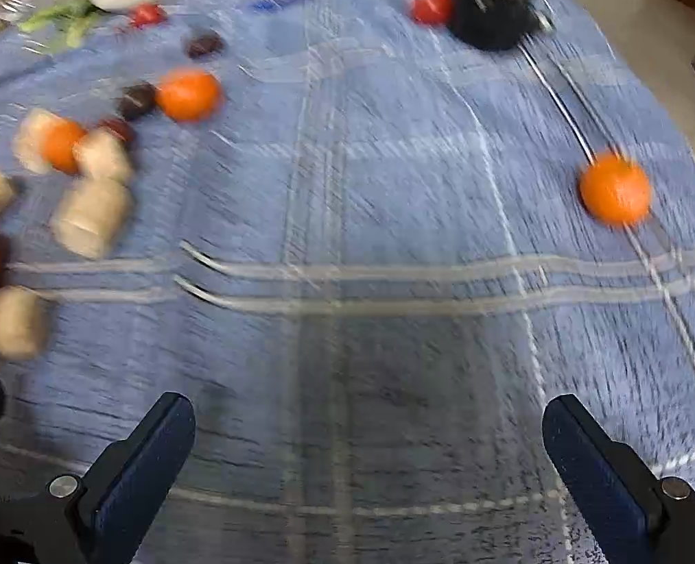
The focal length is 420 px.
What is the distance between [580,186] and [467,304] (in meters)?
0.086

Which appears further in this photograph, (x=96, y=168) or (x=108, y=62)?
(x=108, y=62)

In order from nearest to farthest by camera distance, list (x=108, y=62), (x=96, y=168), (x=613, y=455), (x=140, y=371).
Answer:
1. (x=613, y=455)
2. (x=140, y=371)
3. (x=96, y=168)
4. (x=108, y=62)

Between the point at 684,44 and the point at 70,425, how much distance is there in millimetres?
3609

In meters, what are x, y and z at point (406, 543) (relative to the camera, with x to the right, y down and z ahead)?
(0.017, 0.080, 0.111)

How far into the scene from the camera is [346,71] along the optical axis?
22.8 cm

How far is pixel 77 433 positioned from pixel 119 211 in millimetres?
97

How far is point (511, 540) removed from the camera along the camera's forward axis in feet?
0.353

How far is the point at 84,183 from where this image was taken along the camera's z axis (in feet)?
0.536

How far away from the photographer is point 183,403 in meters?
0.100

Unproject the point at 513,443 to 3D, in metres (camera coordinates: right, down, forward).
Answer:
(0.054, 0.054, 0.124)

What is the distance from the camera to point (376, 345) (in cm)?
14.5

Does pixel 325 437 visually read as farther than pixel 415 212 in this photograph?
No

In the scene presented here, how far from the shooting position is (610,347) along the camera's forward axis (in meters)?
0.134

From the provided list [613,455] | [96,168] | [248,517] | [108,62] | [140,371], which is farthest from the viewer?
[108,62]

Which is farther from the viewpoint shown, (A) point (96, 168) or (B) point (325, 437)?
(A) point (96, 168)

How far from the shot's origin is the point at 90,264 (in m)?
0.166

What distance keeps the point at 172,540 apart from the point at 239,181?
0.152m

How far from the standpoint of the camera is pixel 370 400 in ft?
0.444

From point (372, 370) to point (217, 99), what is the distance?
0.170m

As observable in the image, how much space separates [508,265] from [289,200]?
96 millimetres

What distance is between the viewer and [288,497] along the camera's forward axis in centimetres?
11.9

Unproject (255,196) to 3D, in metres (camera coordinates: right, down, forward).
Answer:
(-0.041, -0.038, 0.182)
